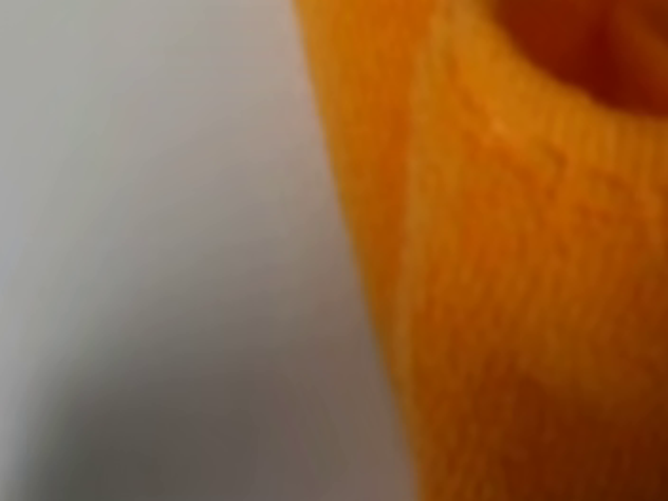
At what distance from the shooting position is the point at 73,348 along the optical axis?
141 mm

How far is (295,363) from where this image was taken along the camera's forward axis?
0.141 meters

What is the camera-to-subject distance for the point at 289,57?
145 millimetres

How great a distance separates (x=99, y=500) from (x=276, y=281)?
0.034 metres

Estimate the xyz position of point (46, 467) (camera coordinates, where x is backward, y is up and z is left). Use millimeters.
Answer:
(-140, -26, 35)

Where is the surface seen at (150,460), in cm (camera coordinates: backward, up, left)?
(-14.0, -2.5, 2.2)

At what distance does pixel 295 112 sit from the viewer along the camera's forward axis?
144 millimetres

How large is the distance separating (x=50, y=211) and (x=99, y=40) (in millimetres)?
23

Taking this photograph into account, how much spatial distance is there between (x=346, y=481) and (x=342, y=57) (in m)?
0.050

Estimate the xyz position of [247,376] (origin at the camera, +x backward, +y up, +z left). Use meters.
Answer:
(-0.141, -0.015, 0.011)

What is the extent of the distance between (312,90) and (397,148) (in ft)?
0.078

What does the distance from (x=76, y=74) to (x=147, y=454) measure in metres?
0.048

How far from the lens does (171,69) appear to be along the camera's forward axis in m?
0.145

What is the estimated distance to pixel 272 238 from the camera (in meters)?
0.143

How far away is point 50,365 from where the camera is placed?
14.1 cm

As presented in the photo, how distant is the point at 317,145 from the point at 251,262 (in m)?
0.017

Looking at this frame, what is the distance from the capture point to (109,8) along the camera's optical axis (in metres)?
0.145

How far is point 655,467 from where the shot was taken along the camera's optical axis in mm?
103
